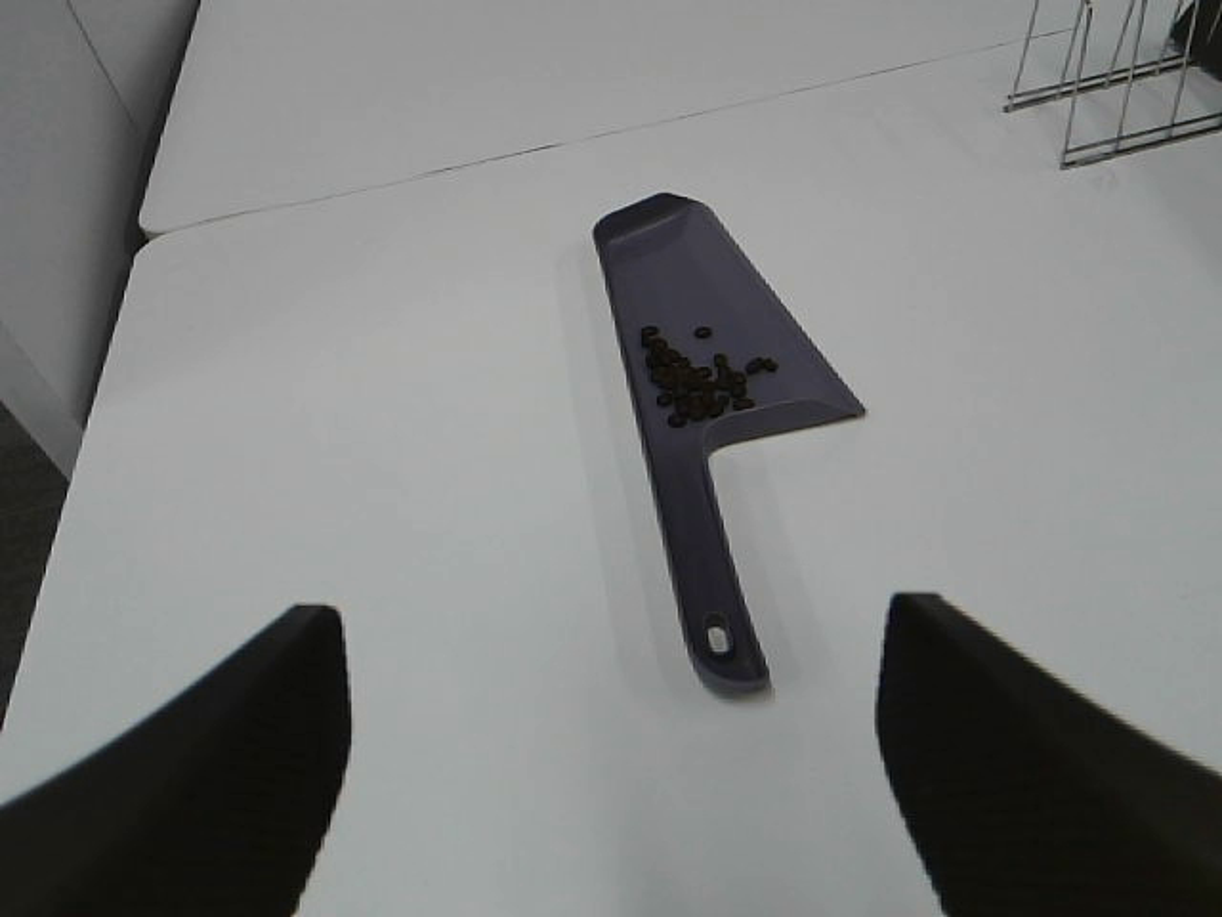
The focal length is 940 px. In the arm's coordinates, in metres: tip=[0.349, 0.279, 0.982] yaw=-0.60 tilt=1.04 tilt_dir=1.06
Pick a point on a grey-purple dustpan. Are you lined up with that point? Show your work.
Grey-purple dustpan: at (716, 411)
Spot straight below the gripper: below the picture
Offset right in the picture ≈ 0.024 m
Offset up in the picture ≈ 0.254 m
Picture right, in the arm's axes = (cos(yaw), sin(yaw)) = (cos(-0.60), sin(-0.60)) = (0.825, -0.565)
Picture up, in the arm's axes = (-sin(yaw), cos(yaw)) = (0.565, 0.825)
Move = offset right × picture right + offset up × picture up = 0.024 × (0.825, -0.565) + 0.254 × (0.565, 0.825) = (0.163, 0.196) m
Goal = tip + move = (0.349, 0.279) + (0.163, 0.196) = (0.512, 0.475) m
Distance to move = √(0.163² + 0.196²) = 0.255 m
Lined up (within 0.02 m)? 0.255 ≥ 0.02, so no
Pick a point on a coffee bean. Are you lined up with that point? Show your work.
Coffee bean: at (695, 379)
Spot straight below the gripper: below the picture
Offset right in the picture ≈ 0.015 m
Offset up in the picture ≈ 0.279 m
Picture right, in the arm's axes = (cos(yaw), sin(yaw)) = (cos(-0.60), sin(-0.60)) = (0.825, -0.565)
Picture up, in the arm's axes = (-sin(yaw), cos(yaw)) = (0.565, 0.825)
Move = offset right × picture right + offset up × picture up = 0.015 × (0.825, -0.565) + 0.279 × (0.565, 0.825) = (0.170, 0.222) m
Goal = tip + move = (0.349, 0.279) + (0.170, 0.222) = (0.519, 0.501) m
Distance to move = √(0.170² + 0.222²) = 0.280 m
Lined up (within 0.02 m)? 0.280 ≥ 0.02, so no
